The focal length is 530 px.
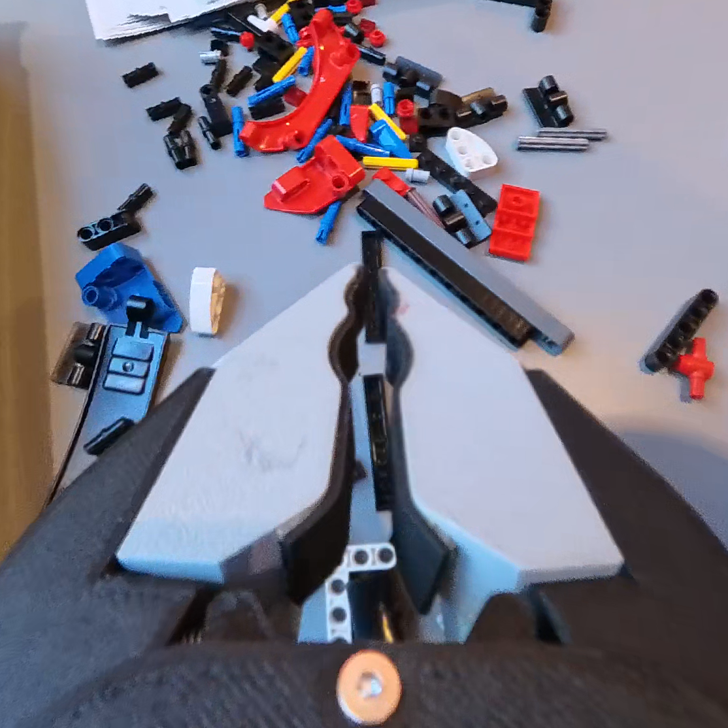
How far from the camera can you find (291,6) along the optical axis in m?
0.24

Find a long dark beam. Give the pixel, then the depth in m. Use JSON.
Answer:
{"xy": [460, 277], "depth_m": 0.201}

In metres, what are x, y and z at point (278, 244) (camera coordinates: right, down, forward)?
(-0.035, -0.051, 0.215)

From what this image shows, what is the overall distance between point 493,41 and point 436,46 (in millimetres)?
28

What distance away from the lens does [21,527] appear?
18.8cm

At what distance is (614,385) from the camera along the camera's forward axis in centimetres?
19.6

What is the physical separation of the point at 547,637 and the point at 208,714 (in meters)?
0.04

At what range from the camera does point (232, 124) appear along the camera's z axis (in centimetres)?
22.6

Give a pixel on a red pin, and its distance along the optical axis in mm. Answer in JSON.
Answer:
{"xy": [698, 370], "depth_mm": 189}

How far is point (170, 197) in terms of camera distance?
221mm

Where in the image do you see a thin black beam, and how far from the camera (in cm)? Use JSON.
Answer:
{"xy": [372, 246], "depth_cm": 21.1}

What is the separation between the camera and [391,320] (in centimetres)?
11.0

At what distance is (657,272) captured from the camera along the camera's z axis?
0.682 ft

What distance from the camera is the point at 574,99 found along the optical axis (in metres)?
0.23

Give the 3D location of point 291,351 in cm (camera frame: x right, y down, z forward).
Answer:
(-1.3, -0.3, 10.0)
